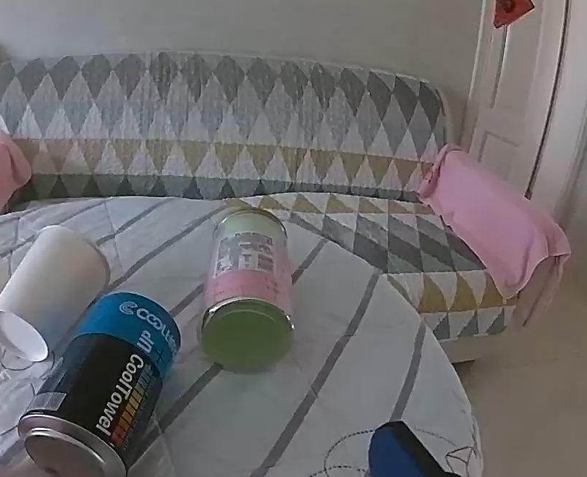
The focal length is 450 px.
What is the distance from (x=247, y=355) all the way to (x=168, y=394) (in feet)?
0.20

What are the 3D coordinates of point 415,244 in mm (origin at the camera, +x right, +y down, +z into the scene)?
(365, 9, 1300)

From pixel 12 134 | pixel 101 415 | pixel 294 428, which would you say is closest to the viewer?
pixel 101 415

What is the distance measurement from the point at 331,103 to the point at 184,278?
3.927 ft

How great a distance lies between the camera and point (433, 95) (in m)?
1.60

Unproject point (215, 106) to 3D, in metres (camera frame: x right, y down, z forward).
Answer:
(-0.228, -0.416, 1.346)

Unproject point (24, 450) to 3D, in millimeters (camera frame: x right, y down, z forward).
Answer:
(-155, 125, 207)

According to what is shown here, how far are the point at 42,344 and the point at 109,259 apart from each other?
0.14 meters

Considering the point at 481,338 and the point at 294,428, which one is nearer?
the point at 294,428

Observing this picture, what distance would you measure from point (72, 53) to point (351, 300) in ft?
4.48

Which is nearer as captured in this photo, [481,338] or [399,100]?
[481,338]

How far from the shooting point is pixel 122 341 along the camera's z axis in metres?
0.23

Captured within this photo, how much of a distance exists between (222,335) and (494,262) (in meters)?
1.17

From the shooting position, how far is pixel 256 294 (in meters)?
0.28

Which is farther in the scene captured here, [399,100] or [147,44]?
[399,100]

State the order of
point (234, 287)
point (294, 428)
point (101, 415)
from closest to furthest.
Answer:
point (101, 415), point (294, 428), point (234, 287)

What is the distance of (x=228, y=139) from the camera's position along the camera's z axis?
137.4 cm

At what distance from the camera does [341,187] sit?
1523 mm

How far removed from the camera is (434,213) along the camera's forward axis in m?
1.52

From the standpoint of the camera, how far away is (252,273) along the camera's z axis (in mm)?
304

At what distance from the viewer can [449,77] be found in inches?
67.92

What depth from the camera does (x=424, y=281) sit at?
3.749 feet

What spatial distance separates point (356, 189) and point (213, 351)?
129.9 centimetres
